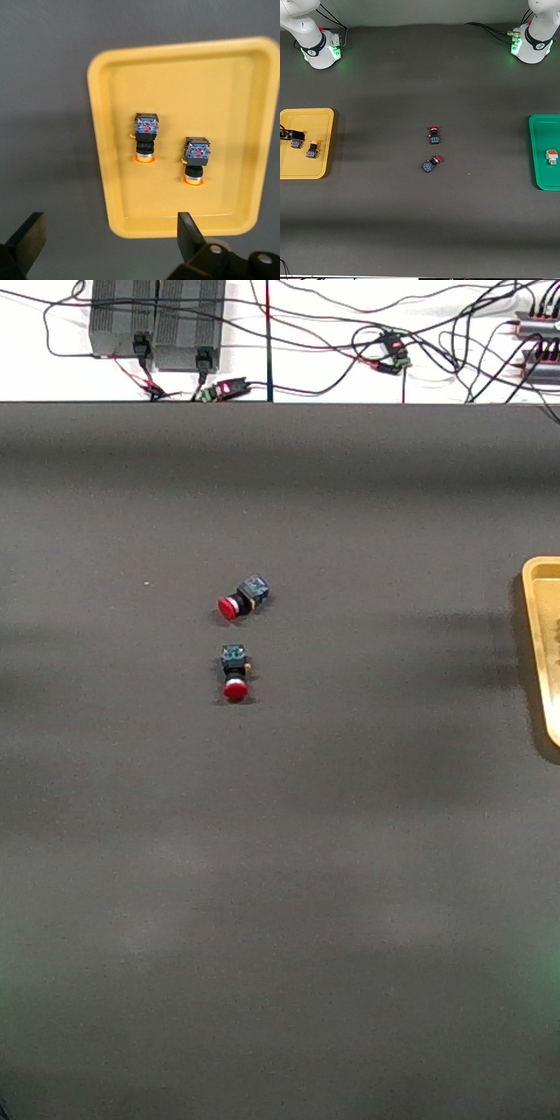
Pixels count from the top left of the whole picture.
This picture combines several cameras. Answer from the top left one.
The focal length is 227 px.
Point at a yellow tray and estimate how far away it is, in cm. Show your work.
Pixel: (237, 88)
Edges: (97, 149), (271, 134)
Size in the image = sqrt((271 - 97)^2 + (149 - 134)^2) = 175 px
Actual size: about 26.5 cm
Distance = focal length * actual size / size in the image = 227 * 26.5 / 175 = 34.4 cm
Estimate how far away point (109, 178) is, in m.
0.381
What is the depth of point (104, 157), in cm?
36.5
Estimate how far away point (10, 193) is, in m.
0.440
